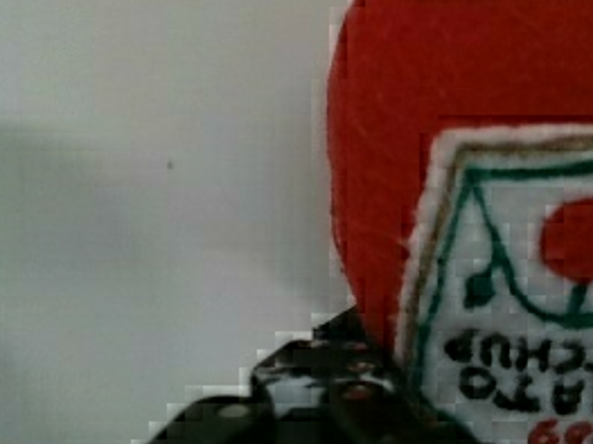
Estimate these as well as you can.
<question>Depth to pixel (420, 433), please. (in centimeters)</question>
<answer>8.8</answer>
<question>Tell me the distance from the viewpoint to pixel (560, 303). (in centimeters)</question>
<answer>10.2</answer>
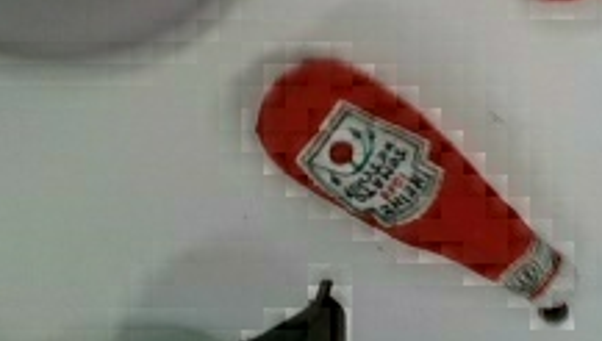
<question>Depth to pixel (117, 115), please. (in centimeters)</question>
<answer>50.1</answer>
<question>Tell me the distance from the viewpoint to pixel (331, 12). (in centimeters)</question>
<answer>49.5</answer>
